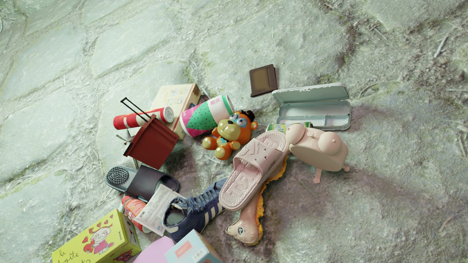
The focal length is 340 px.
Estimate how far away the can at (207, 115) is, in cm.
106.2
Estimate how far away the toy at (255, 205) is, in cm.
84.6
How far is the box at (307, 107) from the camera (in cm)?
93.1
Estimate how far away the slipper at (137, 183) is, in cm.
100.5
